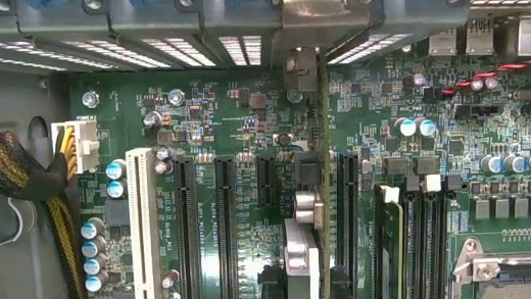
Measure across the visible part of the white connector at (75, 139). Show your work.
Real size ≈ 2.4 cm
Endpoints: (73, 120), (79, 174)
Size in pixels = √((79 − 73)² + (174 − 120)²) = 54 px
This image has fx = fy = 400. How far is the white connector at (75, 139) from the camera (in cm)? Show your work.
Distance = focal length × real size ÷ size in pixels = 400 × 2.4 ÷ 54 = 17.8 cm
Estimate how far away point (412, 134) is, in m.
0.201
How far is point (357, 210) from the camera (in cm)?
21.0
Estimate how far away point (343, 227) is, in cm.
20.8
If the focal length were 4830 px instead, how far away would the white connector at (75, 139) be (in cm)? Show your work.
Distance = focal length × real size ÷ size in pixels = 4830 × 2.4 ÷ 54 = 214.7 cm
